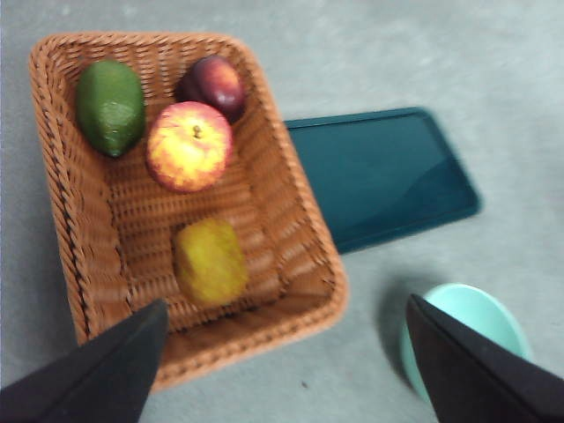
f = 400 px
With pixel x increasing to the right, is the image centre's x minus the red-yellow apple's x-coordinate positive or negative? Positive
If you listed the objects in the order a Hebrew reader scans a line, which comes last, the golden fruit or the green fruit located at (110,106)? The green fruit
To crop this photo so the golden fruit stays in but the green fruit located at (110,106) is cut off, which side should I trim from, left or right? Left
From the camera's view, if a tape measure were pulled out from the gripper to reach the dark purple fruit located at (214,84), which way would it extend, left or right? Left
